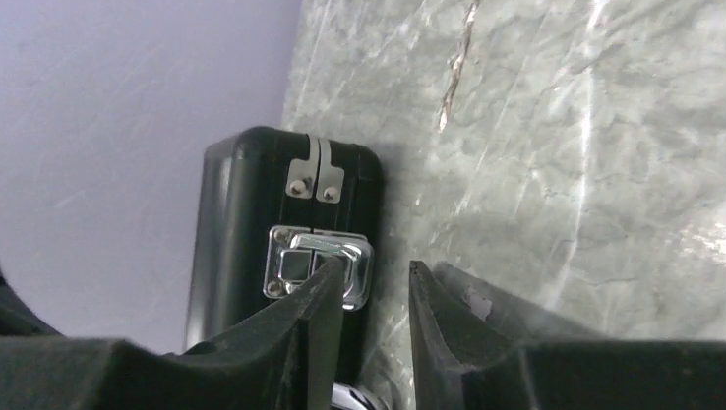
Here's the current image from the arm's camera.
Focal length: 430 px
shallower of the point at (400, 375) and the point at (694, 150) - The point at (694, 150)
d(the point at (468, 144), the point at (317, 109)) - 187 millimeters
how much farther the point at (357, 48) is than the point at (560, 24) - 136 millimeters
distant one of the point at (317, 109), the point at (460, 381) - The point at (317, 109)
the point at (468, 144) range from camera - 139 millimeters
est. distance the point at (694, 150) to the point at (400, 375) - 124 millimeters
